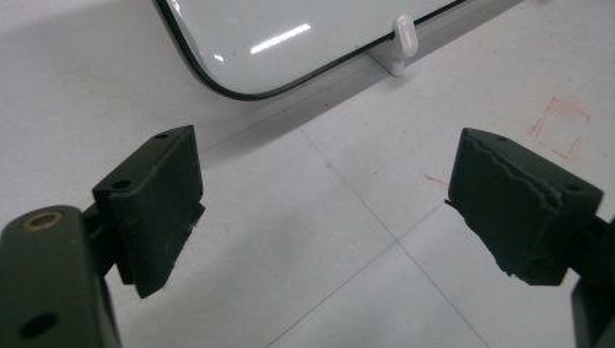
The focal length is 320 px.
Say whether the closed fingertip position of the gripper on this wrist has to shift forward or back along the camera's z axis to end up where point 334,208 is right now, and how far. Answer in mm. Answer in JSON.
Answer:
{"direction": "forward", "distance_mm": 45}

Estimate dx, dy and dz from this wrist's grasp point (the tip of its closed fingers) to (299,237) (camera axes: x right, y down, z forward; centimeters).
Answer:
(-0.8, 3.3, 3.7)

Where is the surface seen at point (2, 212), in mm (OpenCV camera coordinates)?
(-133, 17, 137)

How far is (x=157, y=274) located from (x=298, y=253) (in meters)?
0.076

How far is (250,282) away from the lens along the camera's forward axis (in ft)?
0.436

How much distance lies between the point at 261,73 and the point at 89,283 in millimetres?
115

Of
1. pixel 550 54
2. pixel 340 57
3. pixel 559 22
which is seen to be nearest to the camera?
pixel 340 57

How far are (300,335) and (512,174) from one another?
9.6cm

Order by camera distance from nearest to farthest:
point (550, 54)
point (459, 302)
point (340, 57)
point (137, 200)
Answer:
point (137, 200) → point (459, 302) → point (340, 57) → point (550, 54)

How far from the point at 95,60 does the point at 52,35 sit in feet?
0.116

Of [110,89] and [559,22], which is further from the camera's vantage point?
[559,22]

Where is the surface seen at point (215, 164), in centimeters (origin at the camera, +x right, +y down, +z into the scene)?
(-4.6, -0.5, 15.9)

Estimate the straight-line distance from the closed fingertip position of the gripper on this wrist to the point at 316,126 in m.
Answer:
0.071

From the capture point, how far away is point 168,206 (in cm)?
7.8

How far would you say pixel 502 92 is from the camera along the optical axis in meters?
0.202

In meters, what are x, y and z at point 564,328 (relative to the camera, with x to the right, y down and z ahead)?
(0.111, 0.066, 0.134)

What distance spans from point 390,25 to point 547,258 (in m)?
0.146

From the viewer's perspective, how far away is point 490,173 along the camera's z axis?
81 mm

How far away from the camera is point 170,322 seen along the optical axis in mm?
123

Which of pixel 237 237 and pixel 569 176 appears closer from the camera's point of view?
pixel 569 176

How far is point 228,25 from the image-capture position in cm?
13.1

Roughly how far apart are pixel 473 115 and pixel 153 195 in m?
0.185

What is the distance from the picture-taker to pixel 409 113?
0.186 m

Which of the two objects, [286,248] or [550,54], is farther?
[550,54]

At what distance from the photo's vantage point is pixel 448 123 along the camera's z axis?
0.185 metres

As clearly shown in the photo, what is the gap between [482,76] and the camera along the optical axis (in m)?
0.208

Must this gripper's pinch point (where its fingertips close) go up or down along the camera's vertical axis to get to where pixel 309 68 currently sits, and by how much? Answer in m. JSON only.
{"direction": "up", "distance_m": 0.048}
